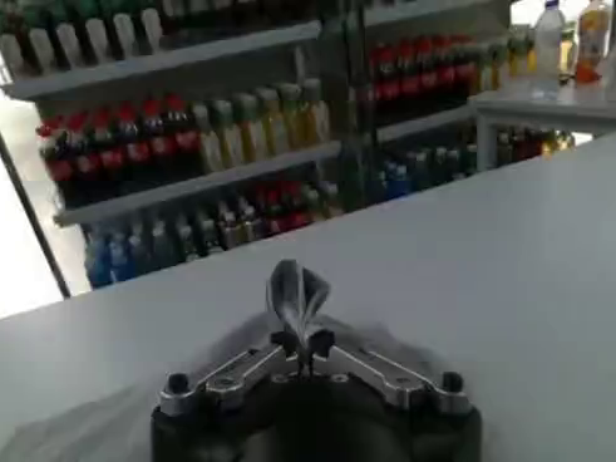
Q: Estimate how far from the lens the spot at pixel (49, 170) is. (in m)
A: 1.105 meters
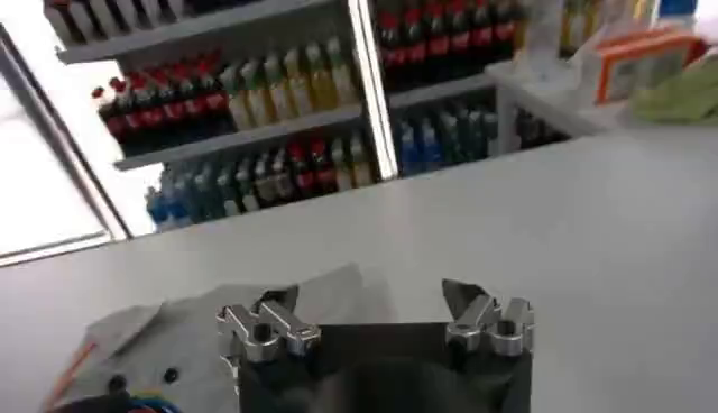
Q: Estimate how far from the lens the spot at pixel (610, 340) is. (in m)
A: 0.251 meters
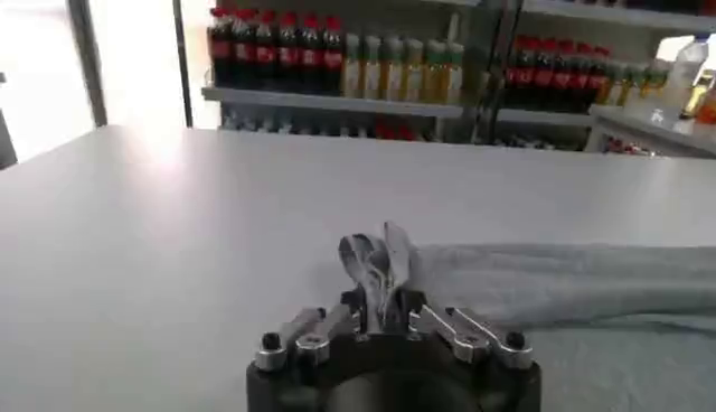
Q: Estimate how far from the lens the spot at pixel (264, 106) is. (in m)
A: 1.457 meters
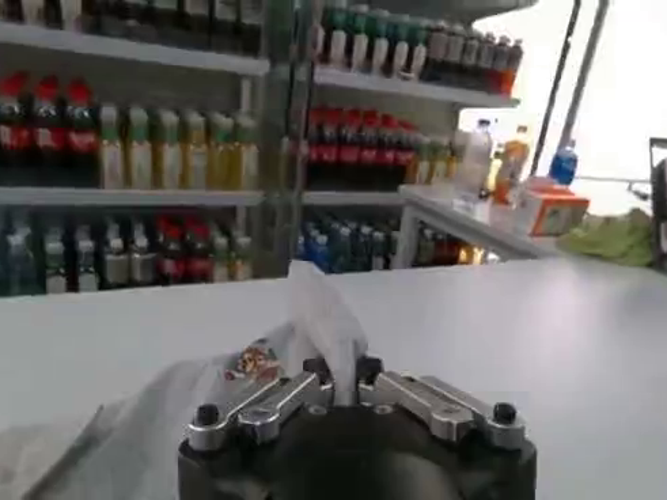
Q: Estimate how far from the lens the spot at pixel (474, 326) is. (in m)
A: 0.537 meters
